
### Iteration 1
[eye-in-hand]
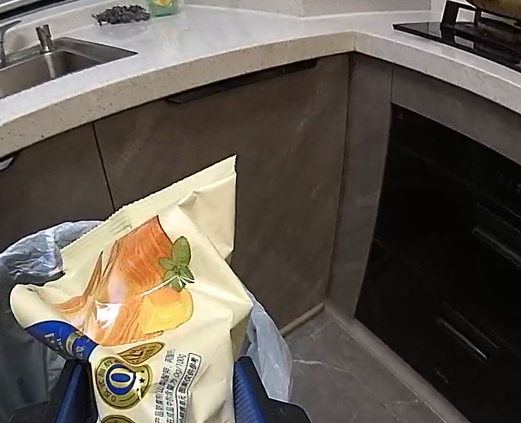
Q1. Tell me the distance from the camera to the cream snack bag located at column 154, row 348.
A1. 0.11 m.


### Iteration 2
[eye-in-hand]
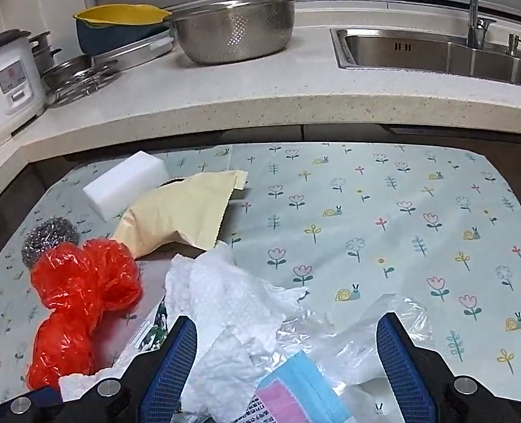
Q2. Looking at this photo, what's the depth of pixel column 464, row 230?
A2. 0.26 m.

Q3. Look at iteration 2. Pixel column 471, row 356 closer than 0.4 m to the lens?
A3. Yes.


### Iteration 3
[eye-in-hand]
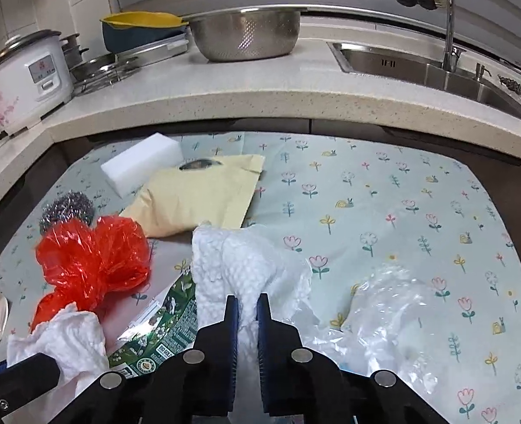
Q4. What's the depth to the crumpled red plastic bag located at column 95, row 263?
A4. 0.16 m.

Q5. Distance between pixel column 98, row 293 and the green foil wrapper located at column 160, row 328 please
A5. 0.05 m.

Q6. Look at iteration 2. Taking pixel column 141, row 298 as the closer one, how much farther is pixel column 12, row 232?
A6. 0.21 m.

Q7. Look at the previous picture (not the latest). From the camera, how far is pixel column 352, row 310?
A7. 0.22 m.

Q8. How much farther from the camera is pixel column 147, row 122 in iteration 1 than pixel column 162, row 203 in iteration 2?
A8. 0.24 m.

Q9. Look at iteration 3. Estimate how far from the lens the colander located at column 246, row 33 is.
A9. 0.44 m.

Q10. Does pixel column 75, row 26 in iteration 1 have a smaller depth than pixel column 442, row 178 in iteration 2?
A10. No.

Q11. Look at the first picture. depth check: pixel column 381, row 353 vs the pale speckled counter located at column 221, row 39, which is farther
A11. Pixel column 381, row 353.

